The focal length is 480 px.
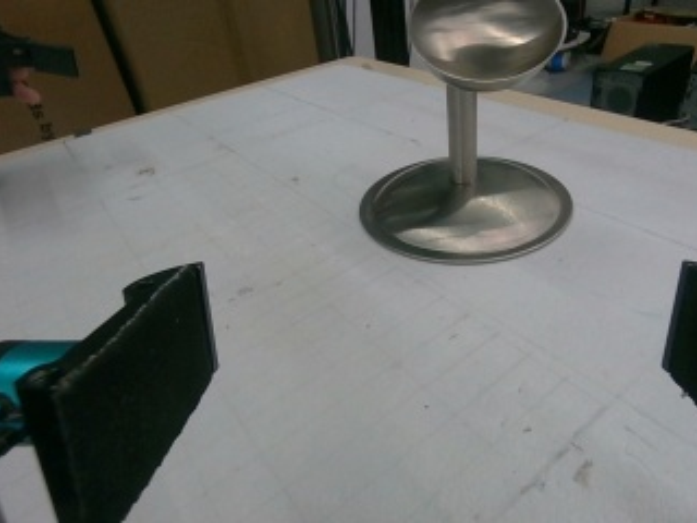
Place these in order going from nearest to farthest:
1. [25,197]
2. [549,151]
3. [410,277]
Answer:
[410,277]
[549,151]
[25,197]

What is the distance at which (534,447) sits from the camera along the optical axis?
178mm

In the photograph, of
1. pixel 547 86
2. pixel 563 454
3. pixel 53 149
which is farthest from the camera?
pixel 547 86

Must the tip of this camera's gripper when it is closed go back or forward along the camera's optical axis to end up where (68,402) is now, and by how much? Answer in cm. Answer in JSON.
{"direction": "back", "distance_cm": 5.1}

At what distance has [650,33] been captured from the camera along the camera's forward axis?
6.939 ft

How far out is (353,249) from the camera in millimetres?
306

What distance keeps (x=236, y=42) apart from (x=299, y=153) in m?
1.630

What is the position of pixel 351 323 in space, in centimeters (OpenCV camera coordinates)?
(0.2, 3.3, 25.1)

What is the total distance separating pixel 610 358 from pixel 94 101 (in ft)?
6.439

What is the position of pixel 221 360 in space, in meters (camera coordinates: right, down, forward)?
(-0.063, 0.050, 0.244)

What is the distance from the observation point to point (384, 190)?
35.9cm

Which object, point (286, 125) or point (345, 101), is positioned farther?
point (345, 101)

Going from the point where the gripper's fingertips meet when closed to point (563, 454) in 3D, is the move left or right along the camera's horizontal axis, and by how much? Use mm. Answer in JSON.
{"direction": "right", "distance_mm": 64}

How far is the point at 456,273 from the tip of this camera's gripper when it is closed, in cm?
16.6

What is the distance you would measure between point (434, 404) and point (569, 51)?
3069 millimetres

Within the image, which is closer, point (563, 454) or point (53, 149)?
point (563, 454)

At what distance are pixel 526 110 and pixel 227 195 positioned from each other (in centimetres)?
30.4

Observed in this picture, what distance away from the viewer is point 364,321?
25.0cm

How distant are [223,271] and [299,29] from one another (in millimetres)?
1896

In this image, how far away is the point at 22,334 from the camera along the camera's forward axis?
287mm

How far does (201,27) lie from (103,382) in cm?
197.9

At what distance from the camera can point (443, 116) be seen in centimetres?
48.2

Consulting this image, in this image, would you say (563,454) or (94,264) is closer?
(563,454)

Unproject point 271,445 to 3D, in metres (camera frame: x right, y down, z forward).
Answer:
(-0.032, 0.076, 0.200)

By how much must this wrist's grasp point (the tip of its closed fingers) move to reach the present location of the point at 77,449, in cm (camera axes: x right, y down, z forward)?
(-5.1, 1.7, -5.1)

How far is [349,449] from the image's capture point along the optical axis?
0.191m

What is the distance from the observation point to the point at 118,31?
1.663m
